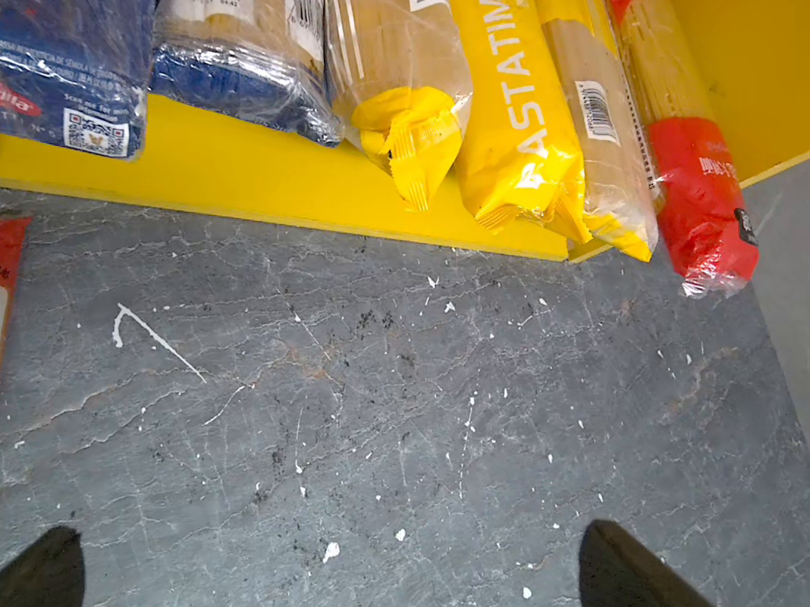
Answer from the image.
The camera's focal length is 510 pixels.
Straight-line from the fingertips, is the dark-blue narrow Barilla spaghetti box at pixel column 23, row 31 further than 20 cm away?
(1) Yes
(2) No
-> 2
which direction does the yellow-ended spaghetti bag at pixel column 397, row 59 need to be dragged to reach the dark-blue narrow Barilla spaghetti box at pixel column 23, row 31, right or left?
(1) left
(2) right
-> 1
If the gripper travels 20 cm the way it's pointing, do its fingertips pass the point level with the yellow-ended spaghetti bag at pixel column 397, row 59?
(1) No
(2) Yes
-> 2
